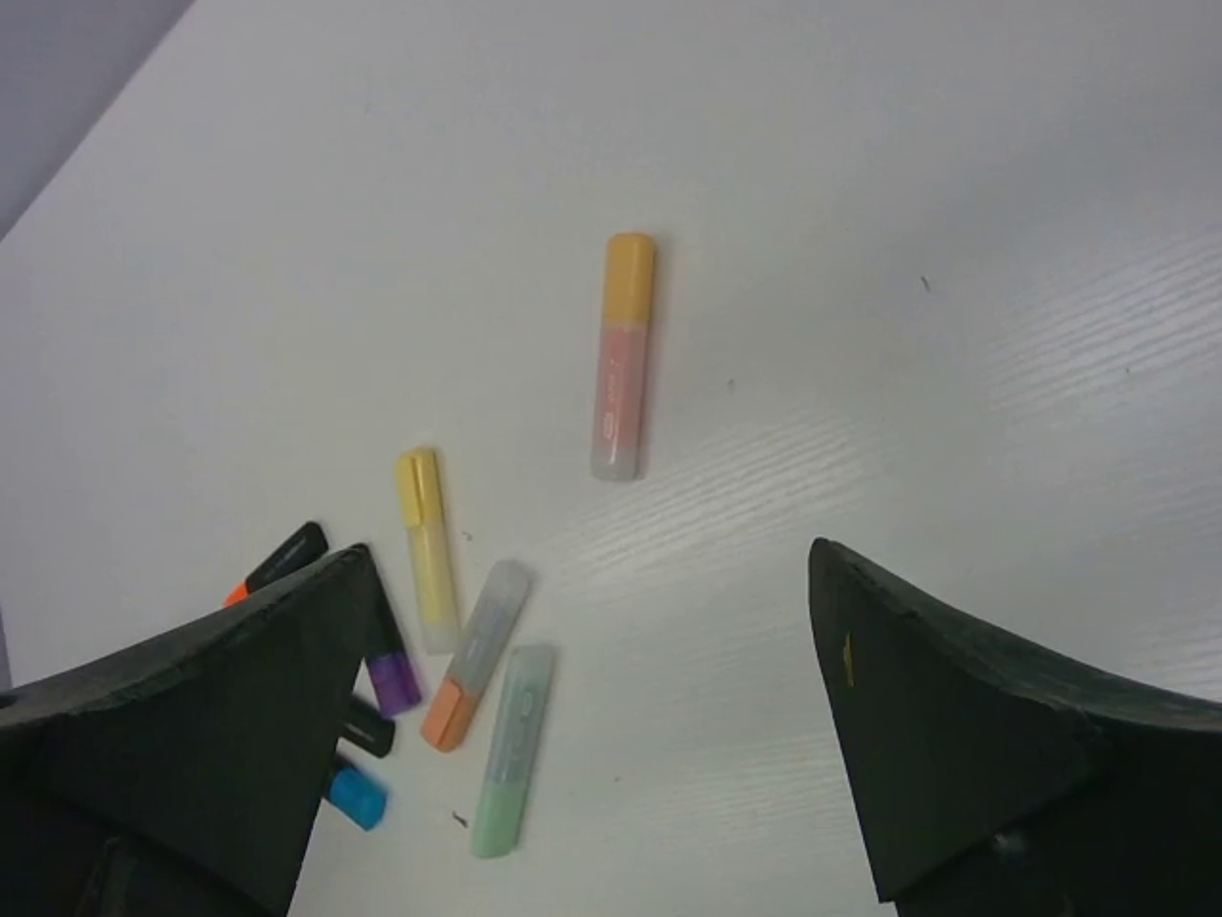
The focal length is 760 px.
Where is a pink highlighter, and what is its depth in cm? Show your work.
Position in the image: (631, 253)
Opposite edges: (614, 480), (632, 233)
Size in pixels = √((632 - 614)² + (480 - 233)²) = 248 px
Real size ≈ 11.6 cm
Distance = focal length × real size / size in pixels = 760 × 11.6 / 248 = 35.5 cm
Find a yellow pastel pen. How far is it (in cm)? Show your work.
Position in the image: (417, 478)
Opposite edges: (414, 451), (442, 654)
Size in pixels = √((442 - 414)² + (654 - 451)²) = 205 px
Real size ≈ 11.7 cm
Distance = focal length × real size / size in pixels = 760 × 11.7 / 205 = 43.4 cm
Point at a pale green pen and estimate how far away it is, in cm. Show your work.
Position in the image: (527, 679)
Opposite edges: (491, 856), (535, 644)
Size in pixels = √((535 - 491)² + (856 - 644)²) = 217 px
Real size ≈ 11.6 cm
Distance = focal length × real size / size in pixels = 760 × 11.6 / 217 = 40.6 cm
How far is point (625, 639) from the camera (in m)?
0.371
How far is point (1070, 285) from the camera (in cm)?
27.2
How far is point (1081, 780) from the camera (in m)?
0.061
